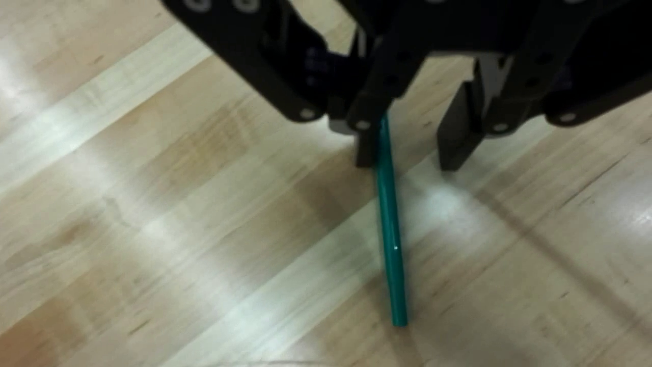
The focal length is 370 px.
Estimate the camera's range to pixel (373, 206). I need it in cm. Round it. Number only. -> 16
